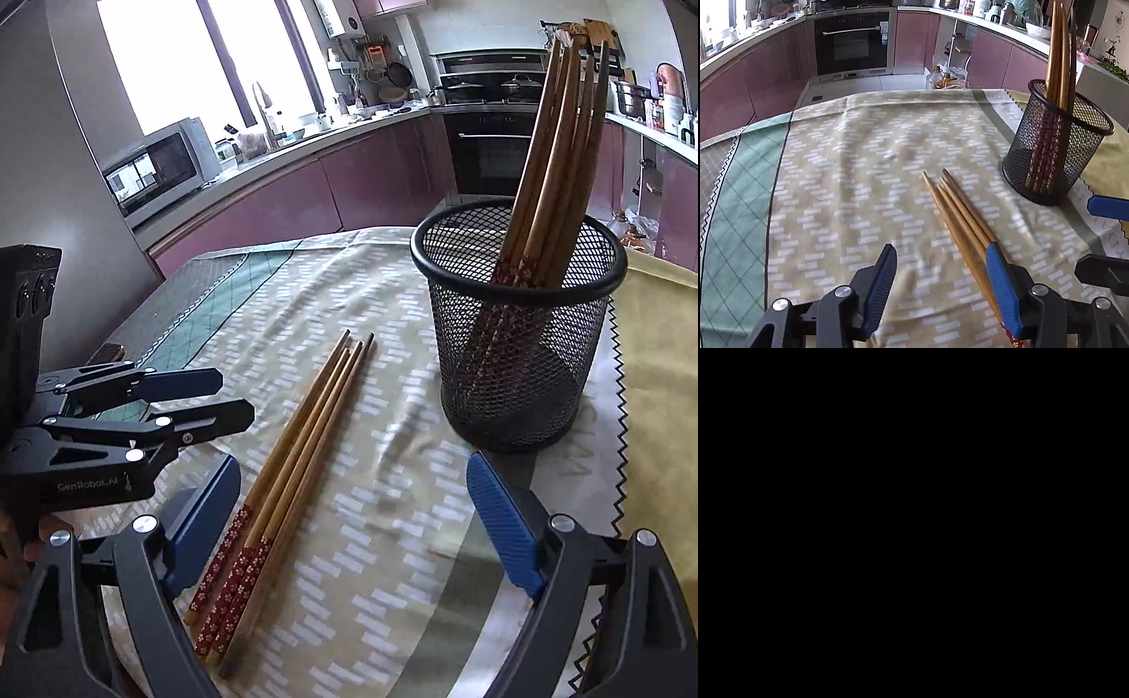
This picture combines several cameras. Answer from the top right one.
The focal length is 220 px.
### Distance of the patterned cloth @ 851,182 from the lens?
201 mm

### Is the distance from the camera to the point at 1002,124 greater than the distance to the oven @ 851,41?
no

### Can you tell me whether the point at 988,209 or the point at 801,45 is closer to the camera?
the point at 988,209

